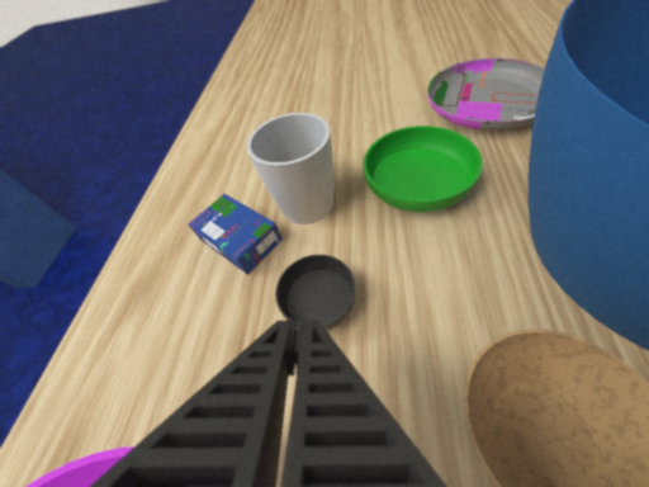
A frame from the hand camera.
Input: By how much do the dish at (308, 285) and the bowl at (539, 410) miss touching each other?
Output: 7.3 centimeters.
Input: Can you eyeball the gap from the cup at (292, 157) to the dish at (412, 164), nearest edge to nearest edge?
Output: 2.6 centimeters.
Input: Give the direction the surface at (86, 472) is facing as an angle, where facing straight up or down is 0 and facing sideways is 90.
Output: 55°.
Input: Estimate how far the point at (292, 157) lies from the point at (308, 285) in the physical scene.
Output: 11.6 centimeters.
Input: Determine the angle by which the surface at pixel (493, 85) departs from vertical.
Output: 90°.
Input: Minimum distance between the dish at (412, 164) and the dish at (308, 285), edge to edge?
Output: 6.7 centimeters.
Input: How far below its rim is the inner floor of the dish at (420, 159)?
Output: 1.9 centimeters.
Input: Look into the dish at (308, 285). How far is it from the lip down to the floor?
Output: 1.6 centimeters.
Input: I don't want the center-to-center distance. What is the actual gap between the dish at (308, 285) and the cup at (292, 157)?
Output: 4.3 centimeters.
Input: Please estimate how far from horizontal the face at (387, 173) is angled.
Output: 0°.
